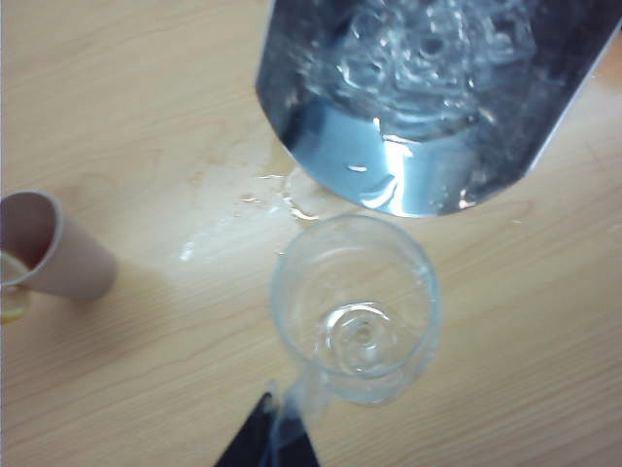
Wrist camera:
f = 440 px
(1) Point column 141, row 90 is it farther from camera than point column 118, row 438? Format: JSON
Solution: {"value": true}
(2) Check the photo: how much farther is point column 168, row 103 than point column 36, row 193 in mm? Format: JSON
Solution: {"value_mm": 142}
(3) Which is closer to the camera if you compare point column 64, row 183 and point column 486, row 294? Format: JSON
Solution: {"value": "point column 486, row 294"}
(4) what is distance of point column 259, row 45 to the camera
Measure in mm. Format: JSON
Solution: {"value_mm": 492}
